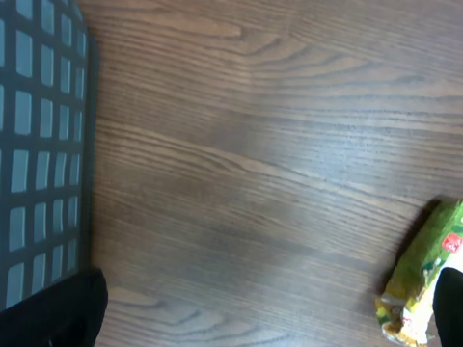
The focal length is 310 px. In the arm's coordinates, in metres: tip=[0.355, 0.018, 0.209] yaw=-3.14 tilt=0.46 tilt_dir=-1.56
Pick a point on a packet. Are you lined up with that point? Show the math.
Packet: at (460, 237)
Where the gripper would land: (265, 208)
Gap right in the picture: about 0.166 m
Gap up in the picture: about -0.017 m
Picture right, in the arm's axes = (cos(yaw), sin(yaw)) = (cos(-3.14), sin(-3.14)) = (-1.000, -0.002)
Picture up, in the arm's axes = (-sin(yaw), cos(yaw)) = (0.002, -1.000)
Move = gap right * picture right + gap up * picture up = 0.166 * (-1.000, -0.002) + (-0.017) * (0.002, -1.000) = (-0.166, 0.017) m
New position = tip + move = (0.355, 0.018) + (-0.166, 0.017) = (0.189, 0.035) m
Distance to move = sqrt((-0.166)^2 + 0.017^2) = 0.167 m
Lined up (within 0.02 m)? 0.167 >= 0.02, so no
